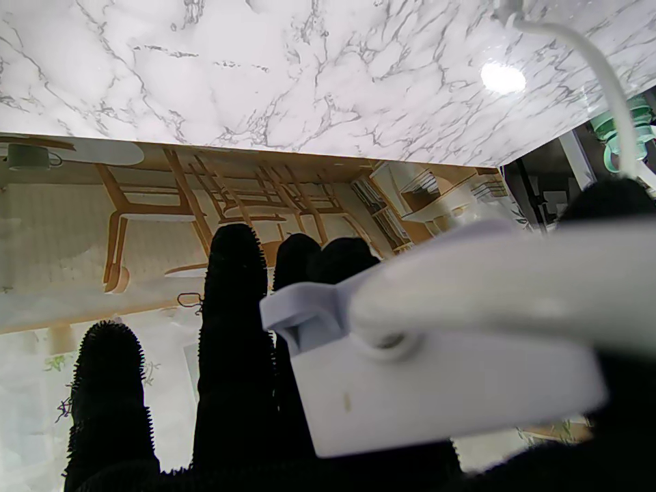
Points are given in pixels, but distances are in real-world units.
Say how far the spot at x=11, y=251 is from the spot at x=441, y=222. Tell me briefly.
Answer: Estimated: 42.0in.
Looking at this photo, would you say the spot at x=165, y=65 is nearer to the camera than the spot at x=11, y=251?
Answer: yep
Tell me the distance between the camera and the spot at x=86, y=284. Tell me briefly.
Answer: Estimated at 21.4in.
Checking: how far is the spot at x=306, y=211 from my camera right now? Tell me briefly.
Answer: The depth is 34.5in.
